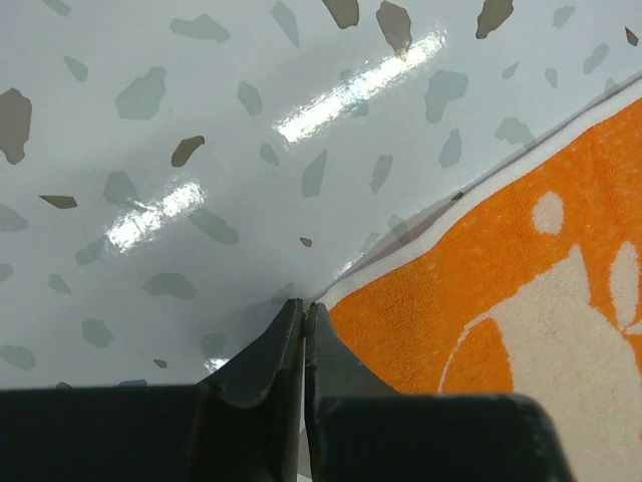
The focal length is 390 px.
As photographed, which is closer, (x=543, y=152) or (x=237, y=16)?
(x=237, y=16)

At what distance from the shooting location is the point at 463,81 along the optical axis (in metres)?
0.150

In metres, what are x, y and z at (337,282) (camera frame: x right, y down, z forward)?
(0.004, 0.015, 0.156)

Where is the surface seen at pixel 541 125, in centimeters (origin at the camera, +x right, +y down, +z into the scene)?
(8.8, -4.9, 16.0)

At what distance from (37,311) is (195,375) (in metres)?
0.059

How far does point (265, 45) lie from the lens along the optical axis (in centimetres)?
13.3

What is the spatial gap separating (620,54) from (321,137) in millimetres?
132

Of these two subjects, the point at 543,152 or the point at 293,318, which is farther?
the point at 543,152

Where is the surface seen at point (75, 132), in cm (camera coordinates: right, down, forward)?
(-8.3, -3.7, 12.7)

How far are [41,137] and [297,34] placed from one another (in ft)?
0.299

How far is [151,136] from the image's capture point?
5.20 inches

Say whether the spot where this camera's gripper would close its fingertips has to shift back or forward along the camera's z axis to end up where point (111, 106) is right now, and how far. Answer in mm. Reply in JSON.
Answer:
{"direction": "back", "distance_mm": 21}

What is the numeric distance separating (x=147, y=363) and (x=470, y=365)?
0.446 feet

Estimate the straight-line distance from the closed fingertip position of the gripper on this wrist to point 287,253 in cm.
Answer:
2.2

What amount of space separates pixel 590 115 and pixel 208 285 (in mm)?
172

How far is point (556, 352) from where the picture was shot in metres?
0.185

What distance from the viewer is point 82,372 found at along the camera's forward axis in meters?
0.143

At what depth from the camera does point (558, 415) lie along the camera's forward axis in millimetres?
195

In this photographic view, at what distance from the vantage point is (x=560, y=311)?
18.0cm

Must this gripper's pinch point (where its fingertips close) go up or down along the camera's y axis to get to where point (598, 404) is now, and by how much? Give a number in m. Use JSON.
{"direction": "down", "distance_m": 0.058}

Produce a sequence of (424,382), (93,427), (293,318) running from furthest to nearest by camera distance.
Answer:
1. (424,382)
2. (293,318)
3. (93,427)

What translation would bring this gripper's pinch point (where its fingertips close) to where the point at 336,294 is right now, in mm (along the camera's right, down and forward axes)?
(12, -4, 9)

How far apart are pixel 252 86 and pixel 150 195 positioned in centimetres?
5.2

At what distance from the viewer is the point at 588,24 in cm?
15.6

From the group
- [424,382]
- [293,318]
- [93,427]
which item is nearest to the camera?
[93,427]

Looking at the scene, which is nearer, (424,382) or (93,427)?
(93,427)

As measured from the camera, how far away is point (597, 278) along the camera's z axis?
0.592 feet
